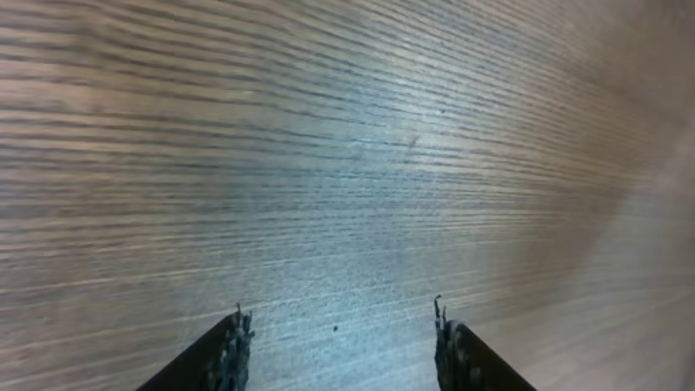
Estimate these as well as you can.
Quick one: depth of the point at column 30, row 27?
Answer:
0.084 metres
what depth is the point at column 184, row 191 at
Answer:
0.113 metres
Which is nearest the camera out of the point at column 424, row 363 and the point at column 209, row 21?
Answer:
the point at column 209, row 21
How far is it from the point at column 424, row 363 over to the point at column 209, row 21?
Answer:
0.176 metres
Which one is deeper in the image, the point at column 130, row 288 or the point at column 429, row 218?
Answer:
the point at column 429, row 218
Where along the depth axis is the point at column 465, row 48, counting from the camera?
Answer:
0.157 metres
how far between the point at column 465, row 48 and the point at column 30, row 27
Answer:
0.128 metres
